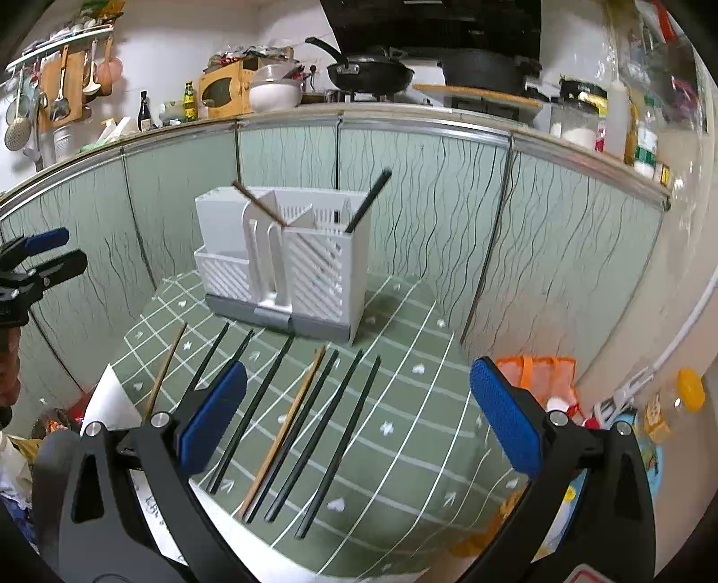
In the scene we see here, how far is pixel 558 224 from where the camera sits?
1.610ft

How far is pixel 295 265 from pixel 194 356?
7.80 inches

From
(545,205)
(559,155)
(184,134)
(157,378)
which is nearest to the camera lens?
(157,378)

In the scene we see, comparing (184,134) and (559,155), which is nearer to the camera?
(559,155)

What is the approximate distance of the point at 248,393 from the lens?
29.3 centimetres

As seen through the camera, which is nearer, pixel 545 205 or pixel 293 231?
pixel 293 231

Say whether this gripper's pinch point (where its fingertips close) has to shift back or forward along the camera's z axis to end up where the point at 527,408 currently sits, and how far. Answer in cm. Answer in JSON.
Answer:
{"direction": "back", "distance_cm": 5.9}

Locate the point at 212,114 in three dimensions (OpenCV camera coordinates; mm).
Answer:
(-701, -834, 1011)

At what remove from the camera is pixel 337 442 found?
0.252 meters

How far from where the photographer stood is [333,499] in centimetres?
19.9

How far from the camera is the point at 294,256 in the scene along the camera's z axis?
1.001ft

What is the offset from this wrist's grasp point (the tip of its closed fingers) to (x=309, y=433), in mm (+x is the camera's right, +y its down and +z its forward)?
(-50, 119, 130)

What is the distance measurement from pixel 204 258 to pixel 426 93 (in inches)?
32.71

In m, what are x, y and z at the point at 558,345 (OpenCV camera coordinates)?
(0.568, 0.168, 0.611)

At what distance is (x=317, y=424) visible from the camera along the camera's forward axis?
267 mm

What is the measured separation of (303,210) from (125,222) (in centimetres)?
67.1

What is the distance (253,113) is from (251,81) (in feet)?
0.444

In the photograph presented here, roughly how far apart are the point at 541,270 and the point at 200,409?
70.3cm

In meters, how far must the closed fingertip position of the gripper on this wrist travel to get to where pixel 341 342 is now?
0.238

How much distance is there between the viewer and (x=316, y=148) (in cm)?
73.1

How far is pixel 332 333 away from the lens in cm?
35.6

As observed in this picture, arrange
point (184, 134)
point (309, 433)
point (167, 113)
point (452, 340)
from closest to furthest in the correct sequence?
1. point (309, 433)
2. point (452, 340)
3. point (184, 134)
4. point (167, 113)

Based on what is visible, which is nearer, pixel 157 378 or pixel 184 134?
pixel 157 378

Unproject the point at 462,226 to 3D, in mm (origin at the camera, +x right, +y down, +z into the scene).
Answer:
(262, -148, 634)

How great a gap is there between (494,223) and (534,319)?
281 mm

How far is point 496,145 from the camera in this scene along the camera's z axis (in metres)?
0.497

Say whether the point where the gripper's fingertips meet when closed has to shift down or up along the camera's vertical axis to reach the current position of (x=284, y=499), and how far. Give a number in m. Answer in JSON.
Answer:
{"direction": "down", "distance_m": 0.162}
